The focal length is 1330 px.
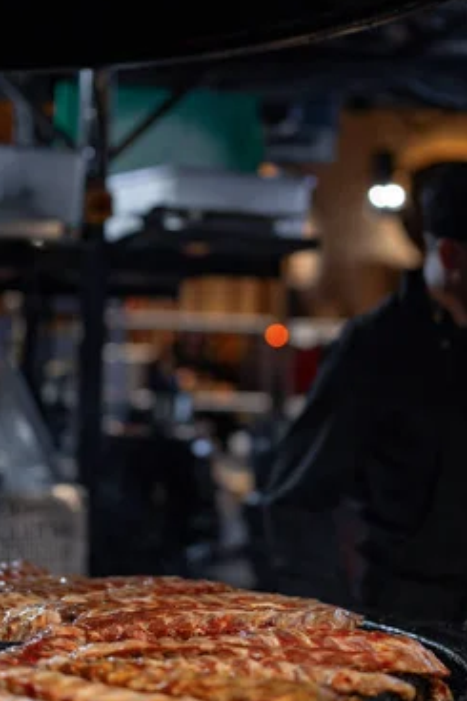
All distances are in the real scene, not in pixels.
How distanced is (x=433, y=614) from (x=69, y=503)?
2.90 meters

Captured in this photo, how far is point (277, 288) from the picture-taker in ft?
53.4

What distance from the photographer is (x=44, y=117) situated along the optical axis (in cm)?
795

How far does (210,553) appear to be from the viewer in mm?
10424

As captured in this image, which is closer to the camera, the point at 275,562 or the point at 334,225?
the point at 275,562

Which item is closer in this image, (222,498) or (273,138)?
(273,138)

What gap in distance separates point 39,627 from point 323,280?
1387 cm

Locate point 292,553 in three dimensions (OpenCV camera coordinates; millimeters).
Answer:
(232, 796, 5195)

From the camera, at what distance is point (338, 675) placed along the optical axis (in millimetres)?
2652

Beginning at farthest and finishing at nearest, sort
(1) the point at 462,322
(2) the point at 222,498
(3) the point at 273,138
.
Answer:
(2) the point at 222,498, (3) the point at 273,138, (1) the point at 462,322

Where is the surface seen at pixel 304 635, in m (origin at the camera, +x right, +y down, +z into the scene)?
(0.16, 0.66, 3.05)

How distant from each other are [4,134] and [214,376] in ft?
12.8

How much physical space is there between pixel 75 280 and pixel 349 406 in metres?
4.35

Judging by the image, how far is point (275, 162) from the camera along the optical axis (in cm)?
1182

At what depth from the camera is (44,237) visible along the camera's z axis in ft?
23.8

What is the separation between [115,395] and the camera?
1216 cm

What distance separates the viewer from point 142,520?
9553 mm

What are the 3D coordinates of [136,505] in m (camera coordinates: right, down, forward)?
(-0.70, 1.12, 9.59)

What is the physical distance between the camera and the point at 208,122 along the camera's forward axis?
29.7 feet

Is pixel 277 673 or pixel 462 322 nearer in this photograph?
pixel 277 673

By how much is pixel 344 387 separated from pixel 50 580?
152cm

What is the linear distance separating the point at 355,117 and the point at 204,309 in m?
3.12

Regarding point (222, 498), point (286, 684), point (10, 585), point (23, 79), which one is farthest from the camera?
point (222, 498)
